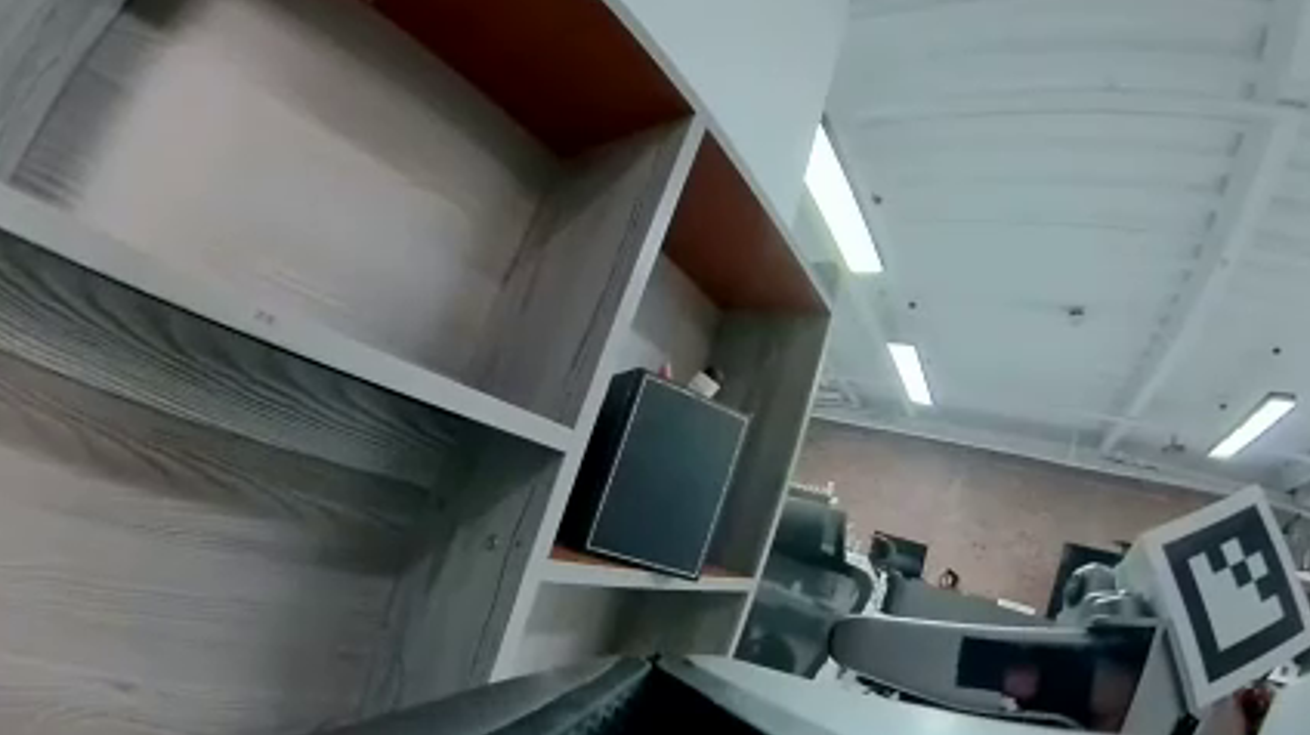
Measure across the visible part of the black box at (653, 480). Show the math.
Real size ≈ 11.5 cm
Edges: (626, 564), (684, 388)
Apparent size = sqrt((684 - 626)^2 + (564 - 388)^2) = 185 px
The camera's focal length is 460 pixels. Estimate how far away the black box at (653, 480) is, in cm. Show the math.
Distance from the camera = focal length * real size / apparent size = 460 * 11.5 / 185 = 28.6 cm
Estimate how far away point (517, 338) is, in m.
0.28
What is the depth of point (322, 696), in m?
0.26
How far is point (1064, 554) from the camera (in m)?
3.41
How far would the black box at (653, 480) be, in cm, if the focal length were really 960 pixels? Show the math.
Distance from the camera = focal length * real size / apparent size = 960 * 11.5 / 185 = 59.7 cm
